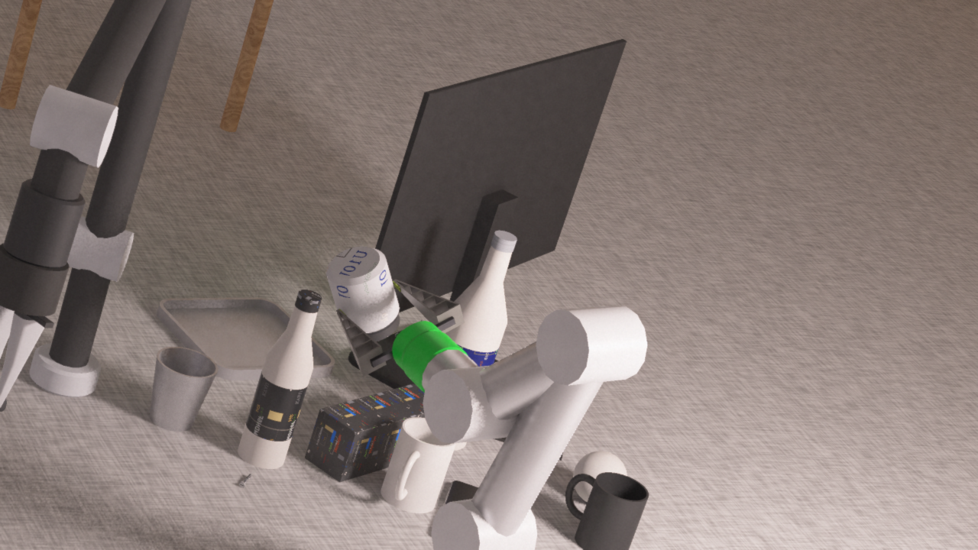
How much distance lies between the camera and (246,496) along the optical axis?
10.572 ft

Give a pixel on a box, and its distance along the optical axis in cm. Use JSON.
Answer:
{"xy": [362, 432], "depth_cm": 331.2}

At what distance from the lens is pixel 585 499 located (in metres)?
3.468

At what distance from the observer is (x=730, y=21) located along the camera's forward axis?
5797mm

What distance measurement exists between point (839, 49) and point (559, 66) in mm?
2361

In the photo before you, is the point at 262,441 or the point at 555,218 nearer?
the point at 262,441

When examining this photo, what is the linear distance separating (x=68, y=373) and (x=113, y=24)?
0.645m

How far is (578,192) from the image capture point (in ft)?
14.867

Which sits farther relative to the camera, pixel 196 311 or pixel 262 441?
pixel 196 311

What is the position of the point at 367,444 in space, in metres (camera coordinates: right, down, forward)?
(-0.152, 0.214, 3.336)

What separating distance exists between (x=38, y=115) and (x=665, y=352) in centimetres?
158.0

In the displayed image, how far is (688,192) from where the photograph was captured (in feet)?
15.436

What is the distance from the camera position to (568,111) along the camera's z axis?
145.77 inches

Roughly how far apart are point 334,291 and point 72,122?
554 mm

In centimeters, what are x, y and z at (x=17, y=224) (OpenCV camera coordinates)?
(-47.6, -5.1, 267.5)

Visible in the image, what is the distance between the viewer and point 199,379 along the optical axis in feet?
10.764

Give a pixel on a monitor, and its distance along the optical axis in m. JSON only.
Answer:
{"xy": [490, 173], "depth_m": 3.571}

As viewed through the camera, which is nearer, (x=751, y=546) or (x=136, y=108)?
(x=136, y=108)

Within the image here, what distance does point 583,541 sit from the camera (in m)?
3.362
